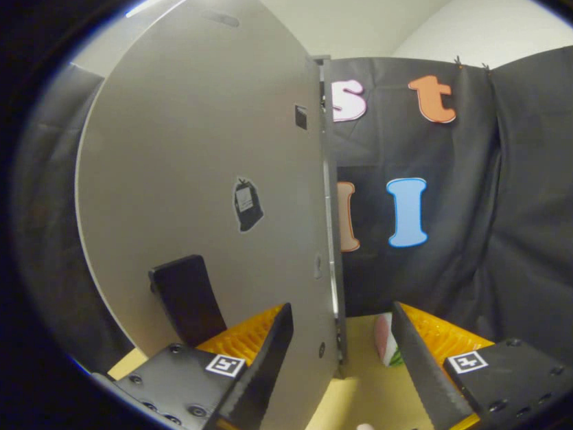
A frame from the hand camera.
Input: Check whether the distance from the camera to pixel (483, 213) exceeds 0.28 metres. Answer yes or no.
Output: yes
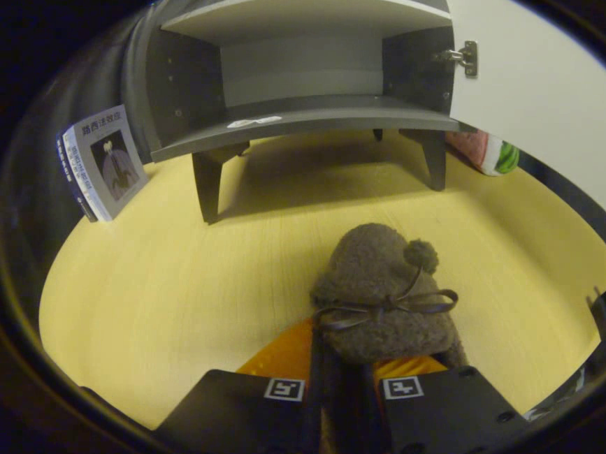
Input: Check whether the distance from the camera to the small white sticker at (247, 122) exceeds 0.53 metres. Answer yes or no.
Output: no
